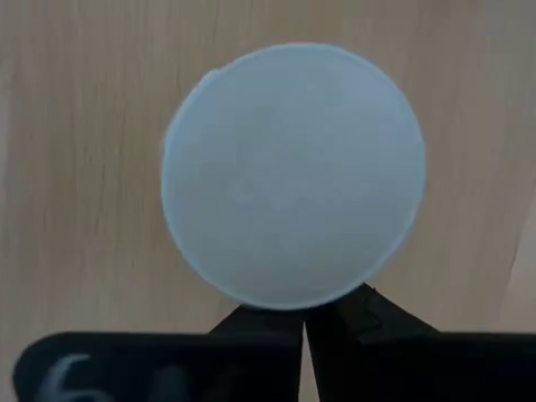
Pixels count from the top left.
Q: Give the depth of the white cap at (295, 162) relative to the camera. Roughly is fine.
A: 0.06 metres
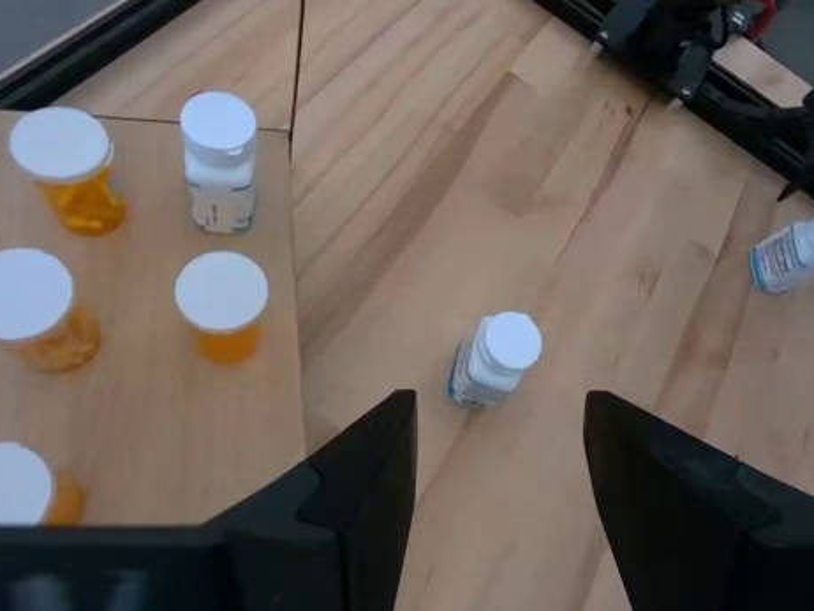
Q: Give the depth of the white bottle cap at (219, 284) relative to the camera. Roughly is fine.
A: 0.29 metres
